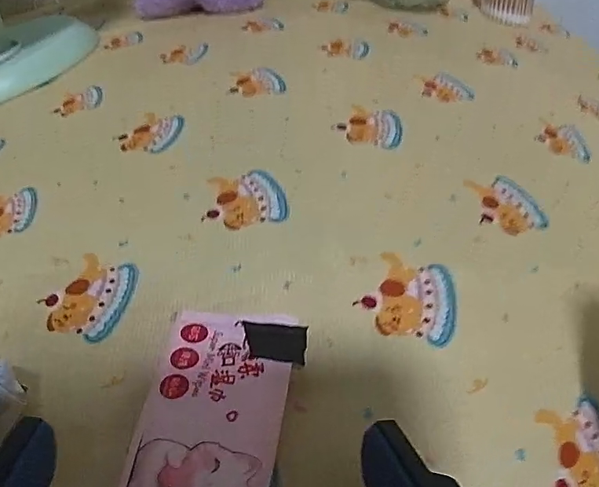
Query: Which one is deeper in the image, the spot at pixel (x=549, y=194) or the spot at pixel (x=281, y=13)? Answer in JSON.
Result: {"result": "spot at pixel (x=281, y=13)"}
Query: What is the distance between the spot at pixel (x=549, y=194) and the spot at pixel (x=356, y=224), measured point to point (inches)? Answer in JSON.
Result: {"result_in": 4.1}
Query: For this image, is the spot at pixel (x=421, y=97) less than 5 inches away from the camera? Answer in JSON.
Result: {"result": false}
